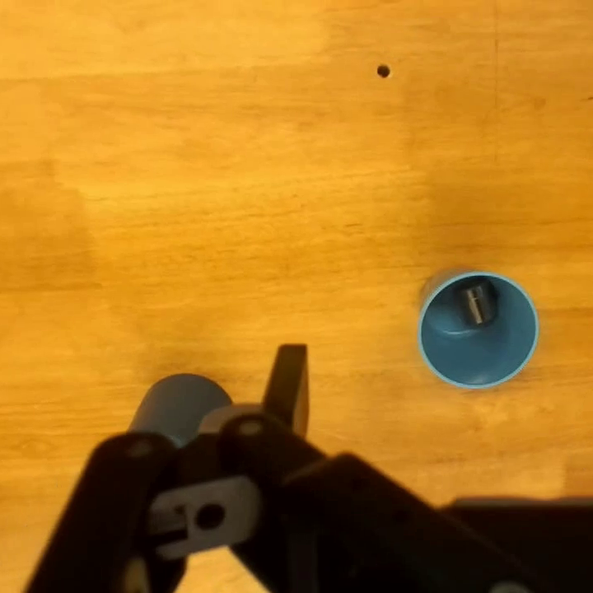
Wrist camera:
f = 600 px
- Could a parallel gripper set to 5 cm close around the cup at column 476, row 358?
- nope
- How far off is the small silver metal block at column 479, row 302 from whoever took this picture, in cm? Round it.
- 45 cm
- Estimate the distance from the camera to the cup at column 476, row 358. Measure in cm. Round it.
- 43 cm
